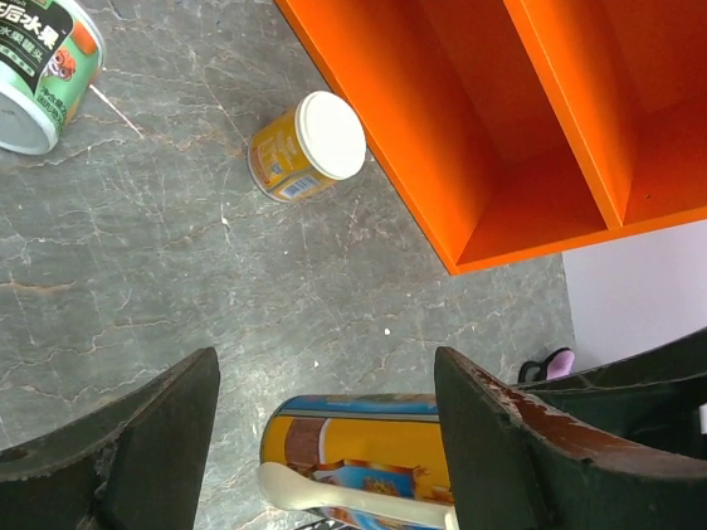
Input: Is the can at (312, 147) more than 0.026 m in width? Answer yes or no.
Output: yes
